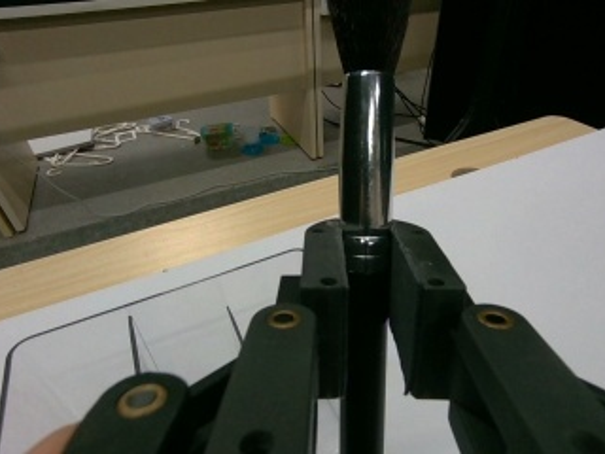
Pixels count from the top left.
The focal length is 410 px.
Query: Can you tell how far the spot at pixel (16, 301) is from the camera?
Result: Roughly 14.0 inches from the viewpoint.
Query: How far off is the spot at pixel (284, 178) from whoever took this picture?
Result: The spot at pixel (284, 178) sits about 68.9 inches away.
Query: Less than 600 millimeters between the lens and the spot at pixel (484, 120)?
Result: no
